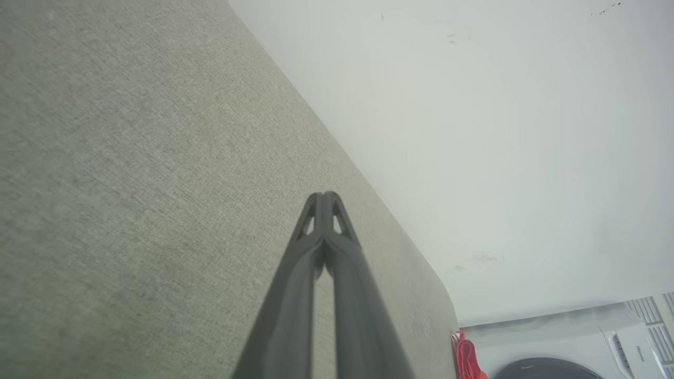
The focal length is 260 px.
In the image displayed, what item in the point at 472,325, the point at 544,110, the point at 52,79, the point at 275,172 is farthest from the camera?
the point at 472,325

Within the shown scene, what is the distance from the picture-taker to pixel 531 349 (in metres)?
0.940

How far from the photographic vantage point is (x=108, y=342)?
117 mm

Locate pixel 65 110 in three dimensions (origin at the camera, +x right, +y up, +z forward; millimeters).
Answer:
(-149, 38, 135)

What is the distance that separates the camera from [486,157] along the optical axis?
0.642 metres

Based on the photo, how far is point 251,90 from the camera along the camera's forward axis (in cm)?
29.1

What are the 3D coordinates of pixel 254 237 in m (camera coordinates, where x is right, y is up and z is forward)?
(-0.065, -0.046, 0.206)

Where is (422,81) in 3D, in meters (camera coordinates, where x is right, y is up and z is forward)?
(0.184, 0.210, 0.548)

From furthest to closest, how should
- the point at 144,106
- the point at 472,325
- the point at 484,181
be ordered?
1. the point at 472,325
2. the point at 484,181
3. the point at 144,106

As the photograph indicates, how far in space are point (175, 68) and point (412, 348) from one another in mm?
422

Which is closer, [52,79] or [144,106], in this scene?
[52,79]

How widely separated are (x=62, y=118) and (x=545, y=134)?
78.9 centimetres

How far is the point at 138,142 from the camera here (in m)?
0.161

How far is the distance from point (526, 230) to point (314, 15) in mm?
832

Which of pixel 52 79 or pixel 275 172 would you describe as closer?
pixel 52 79

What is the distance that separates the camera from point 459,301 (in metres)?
1.058

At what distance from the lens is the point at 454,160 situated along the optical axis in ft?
2.156

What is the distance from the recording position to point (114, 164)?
0.146 m

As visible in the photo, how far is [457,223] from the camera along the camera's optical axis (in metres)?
0.791

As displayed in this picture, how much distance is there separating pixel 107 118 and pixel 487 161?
0.721m

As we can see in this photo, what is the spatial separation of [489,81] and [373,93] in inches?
9.57

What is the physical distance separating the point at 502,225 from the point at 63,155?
3.036 ft

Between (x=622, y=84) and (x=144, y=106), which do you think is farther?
(x=622, y=84)
